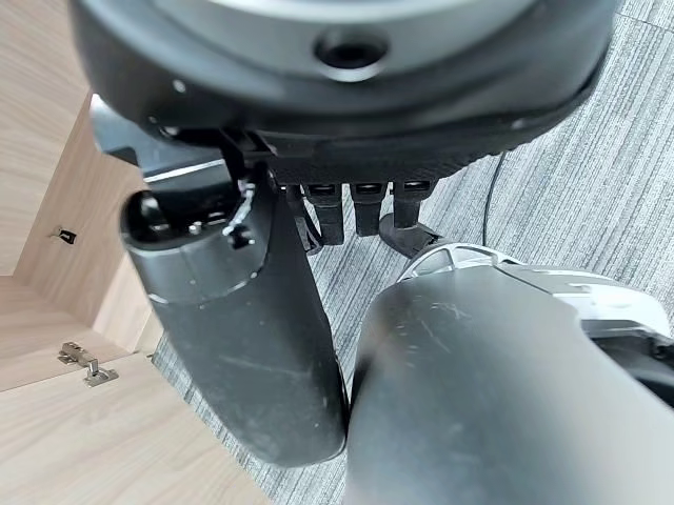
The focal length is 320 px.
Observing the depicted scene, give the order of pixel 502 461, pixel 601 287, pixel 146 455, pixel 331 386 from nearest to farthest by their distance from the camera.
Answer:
pixel 502 461
pixel 331 386
pixel 601 287
pixel 146 455

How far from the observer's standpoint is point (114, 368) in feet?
1.738

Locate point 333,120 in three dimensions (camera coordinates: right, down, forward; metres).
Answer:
(0.000, -0.021, 0.047)

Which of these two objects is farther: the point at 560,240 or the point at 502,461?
the point at 560,240

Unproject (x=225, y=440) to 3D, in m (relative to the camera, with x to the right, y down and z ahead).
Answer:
(-0.204, 0.328, 0.589)

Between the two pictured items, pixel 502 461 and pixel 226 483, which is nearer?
pixel 502 461

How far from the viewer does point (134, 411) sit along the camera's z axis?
1.657 feet

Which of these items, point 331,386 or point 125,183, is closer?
point 331,386

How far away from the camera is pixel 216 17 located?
0.037m

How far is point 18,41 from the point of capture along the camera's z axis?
0.443 metres

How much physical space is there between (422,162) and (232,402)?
6.7 cm

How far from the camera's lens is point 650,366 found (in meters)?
0.084

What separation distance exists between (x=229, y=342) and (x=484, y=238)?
536 mm

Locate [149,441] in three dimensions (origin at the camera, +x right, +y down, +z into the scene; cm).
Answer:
(-28.6, 27.3, 48.6)

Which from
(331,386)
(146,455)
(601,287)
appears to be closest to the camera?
(331,386)

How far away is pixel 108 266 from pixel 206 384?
0.616 meters

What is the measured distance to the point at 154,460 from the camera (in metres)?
0.469

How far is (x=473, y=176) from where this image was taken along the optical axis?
53.6 cm

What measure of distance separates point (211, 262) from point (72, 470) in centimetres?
51.7

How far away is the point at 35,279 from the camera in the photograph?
0.584m

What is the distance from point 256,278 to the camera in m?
0.060

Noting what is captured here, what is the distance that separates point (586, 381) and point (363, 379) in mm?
50

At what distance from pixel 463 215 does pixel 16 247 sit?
2.633 ft
